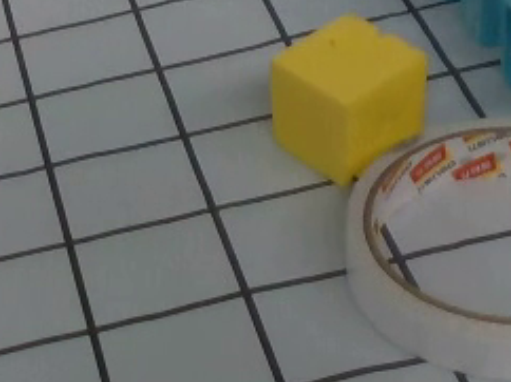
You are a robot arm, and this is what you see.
What's the yellow cube at (349, 87)'s width?
Answer:
Maybe 5.6 cm.
Tell me the distance from the viewpoint to the yellow cube at (349, 87).
Answer:
Somewhere near 41.7 cm.
